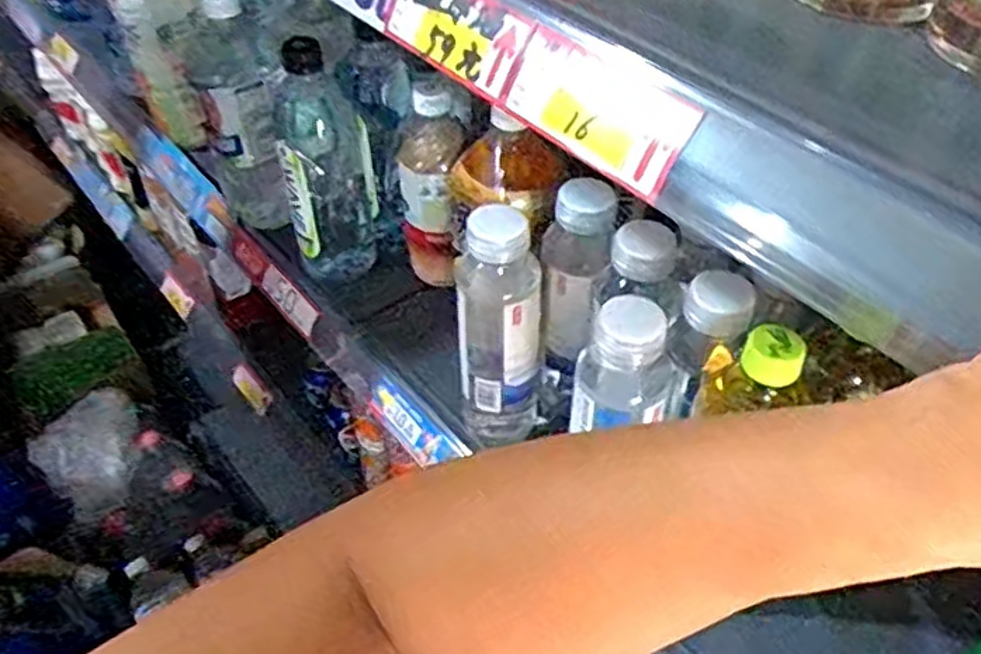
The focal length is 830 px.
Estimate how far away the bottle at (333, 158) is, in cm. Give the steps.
Edge pixels: (300, 36), (348, 281)
Physical span: about 21.9 cm
Span in the image = sqrt((348 - 300)^2 + (281 - 36)^2) = 250 px
Depth = focal length * physical span / span in the image = 830 * 21.9 / 250 = 72.7 cm
